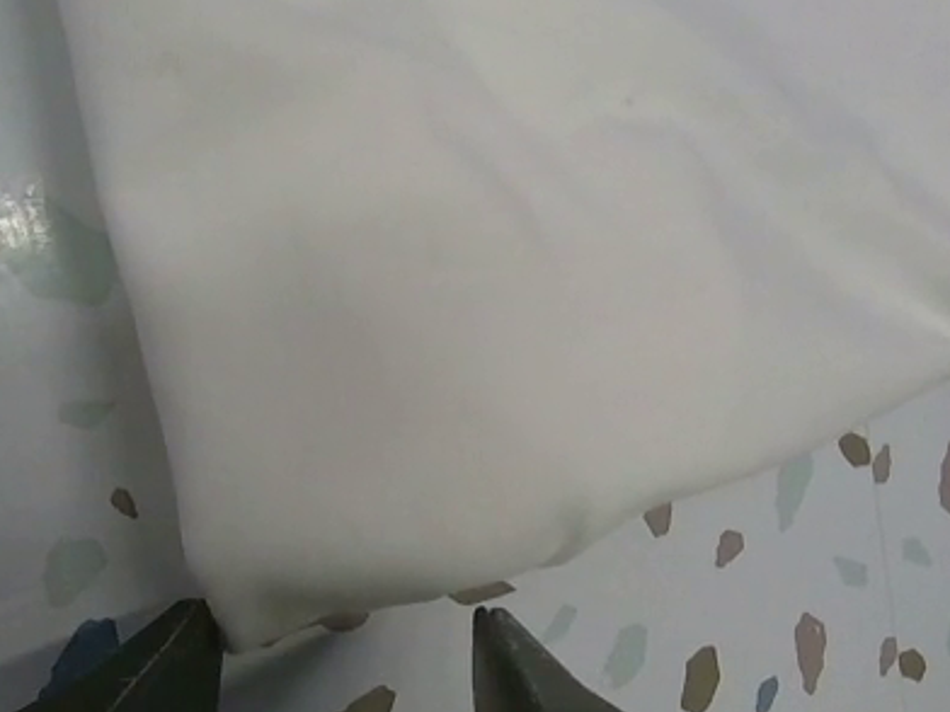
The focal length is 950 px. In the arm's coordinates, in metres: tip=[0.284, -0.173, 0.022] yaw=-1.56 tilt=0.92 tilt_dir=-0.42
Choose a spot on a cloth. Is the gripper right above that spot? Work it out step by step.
Cloth: at (539, 207)
Spot straight below the gripper: (343, 626)
Offset right in the picture ≈ 0.030 m
Offset up in the picture ≈ 0.067 m
Picture right, in the arm's axes = (cos(yaw), sin(yaw)) = (cos(-1.56), sin(-1.56)) = (0.011, -1.000)
Picture up, in the arm's axes = (-sin(yaw), cos(yaw)) = (1.000, 0.011)
Move = offset right · picture right + offset up · picture up = 0.030 · (0.011, -1.000) + 0.067 · (1.000, 0.011) = (0.067, -0.029) m
New position = tip + move = (0.284, -0.173) + (0.067, -0.029) = (0.351, -0.202) m
Distance to move = √(0.067² + (-0.029)²) = 0.073 m
Lined up (within 0.02 m)? 0.073 ≥ 0.02, so no
